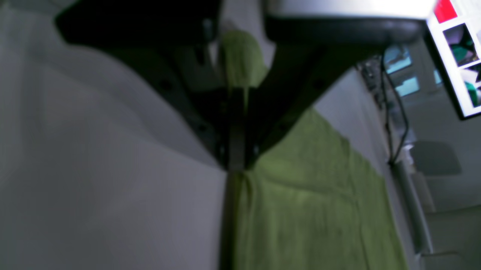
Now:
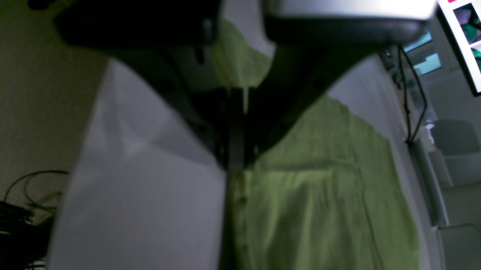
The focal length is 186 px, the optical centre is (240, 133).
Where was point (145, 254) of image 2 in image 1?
out of view
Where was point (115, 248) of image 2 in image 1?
out of view
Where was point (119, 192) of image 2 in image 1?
out of view
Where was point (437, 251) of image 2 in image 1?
out of view
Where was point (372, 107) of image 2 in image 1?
[356, 127]
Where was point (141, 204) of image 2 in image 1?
out of view
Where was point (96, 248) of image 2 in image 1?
out of view
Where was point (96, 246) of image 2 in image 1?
out of view
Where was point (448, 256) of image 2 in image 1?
out of view
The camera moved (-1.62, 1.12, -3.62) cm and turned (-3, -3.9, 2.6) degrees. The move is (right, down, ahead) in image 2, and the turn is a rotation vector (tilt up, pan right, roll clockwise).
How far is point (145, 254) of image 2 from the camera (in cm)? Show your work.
Same point in image 1: out of view, so can't triangulate
Estimated depth ≈ 8.0 cm
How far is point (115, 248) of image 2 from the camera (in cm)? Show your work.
Same point in image 1: out of view, so can't triangulate
Estimated depth ≈ 7.4 cm
